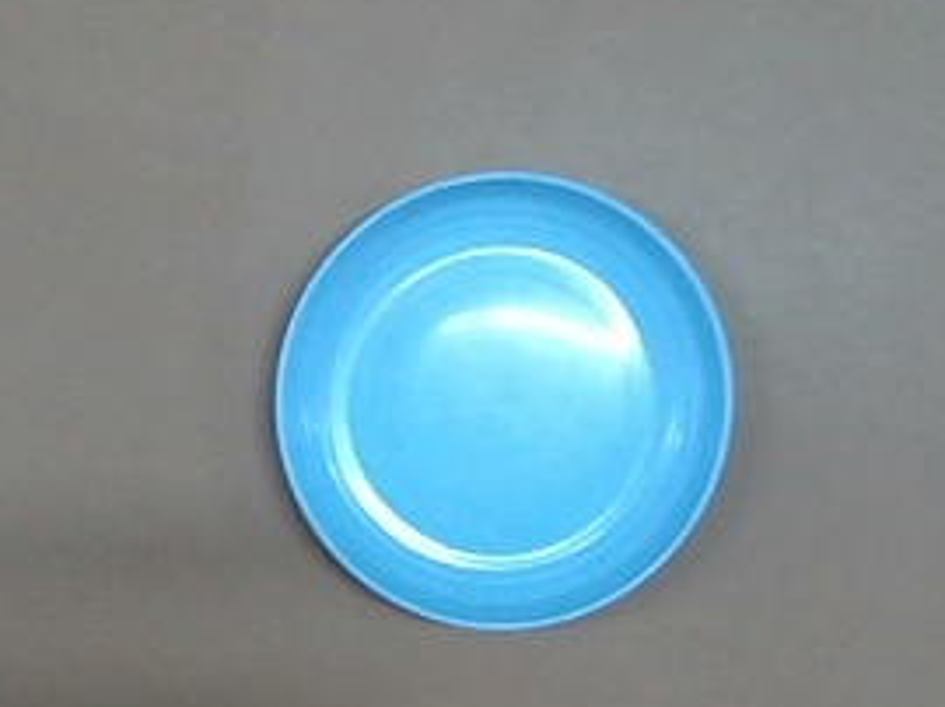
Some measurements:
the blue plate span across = 7.7 inches.
